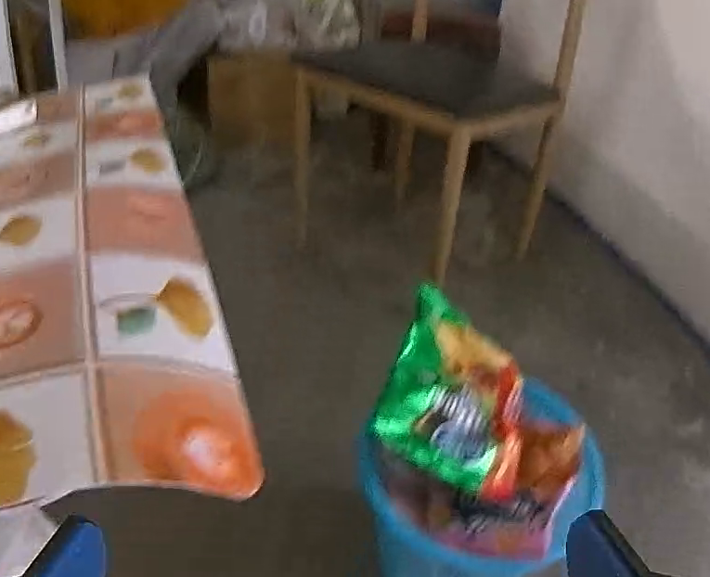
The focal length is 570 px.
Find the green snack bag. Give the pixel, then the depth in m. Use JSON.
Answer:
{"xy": [439, 396], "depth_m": 0.551}

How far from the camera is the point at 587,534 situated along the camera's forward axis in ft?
0.317

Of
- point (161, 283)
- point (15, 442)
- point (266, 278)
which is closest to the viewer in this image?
point (15, 442)

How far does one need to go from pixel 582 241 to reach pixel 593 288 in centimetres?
20.0

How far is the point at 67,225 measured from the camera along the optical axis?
33.3 cm

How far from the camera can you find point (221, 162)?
1.531 meters

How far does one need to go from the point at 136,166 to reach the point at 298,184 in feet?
2.417

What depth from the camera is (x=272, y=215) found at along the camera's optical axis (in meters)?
1.319

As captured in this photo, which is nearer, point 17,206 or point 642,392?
point 17,206

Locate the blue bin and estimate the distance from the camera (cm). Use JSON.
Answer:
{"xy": [458, 544], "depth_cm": 46.4}

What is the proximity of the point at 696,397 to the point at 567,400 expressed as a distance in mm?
289

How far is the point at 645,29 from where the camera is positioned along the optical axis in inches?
43.05

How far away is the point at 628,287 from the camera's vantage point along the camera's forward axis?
1.205 meters

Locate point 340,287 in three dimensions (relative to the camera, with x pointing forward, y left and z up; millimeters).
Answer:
(1109, 28, 3)

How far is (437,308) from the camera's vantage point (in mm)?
611

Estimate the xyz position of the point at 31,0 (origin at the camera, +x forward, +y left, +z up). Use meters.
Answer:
(1.309, 0.905, 0.871)

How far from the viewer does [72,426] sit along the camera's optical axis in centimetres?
20.4

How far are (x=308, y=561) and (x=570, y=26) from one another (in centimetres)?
97.4

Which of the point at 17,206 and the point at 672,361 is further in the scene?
the point at 672,361
